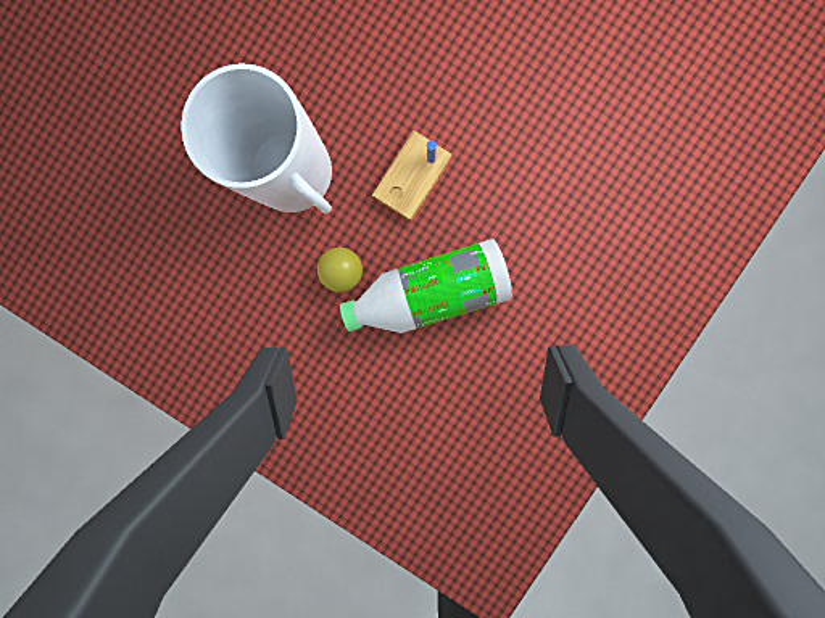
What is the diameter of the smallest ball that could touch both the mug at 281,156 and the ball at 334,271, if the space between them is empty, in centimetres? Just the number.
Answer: 3.6
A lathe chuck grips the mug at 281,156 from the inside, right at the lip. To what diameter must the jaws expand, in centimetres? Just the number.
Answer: 9.0
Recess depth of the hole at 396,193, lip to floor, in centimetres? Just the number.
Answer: 0.5
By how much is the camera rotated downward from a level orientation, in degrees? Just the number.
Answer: 87
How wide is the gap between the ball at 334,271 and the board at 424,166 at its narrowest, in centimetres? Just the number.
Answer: 6.1
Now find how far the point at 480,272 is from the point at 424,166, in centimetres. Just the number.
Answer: 13.3
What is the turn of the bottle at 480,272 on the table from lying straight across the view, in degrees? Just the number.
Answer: 17
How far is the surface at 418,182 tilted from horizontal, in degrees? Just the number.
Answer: 0
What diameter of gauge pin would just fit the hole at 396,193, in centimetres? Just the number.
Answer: 1.4
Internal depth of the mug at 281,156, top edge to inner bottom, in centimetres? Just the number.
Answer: 12.4
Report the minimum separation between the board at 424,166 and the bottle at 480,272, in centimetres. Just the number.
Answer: 4.7
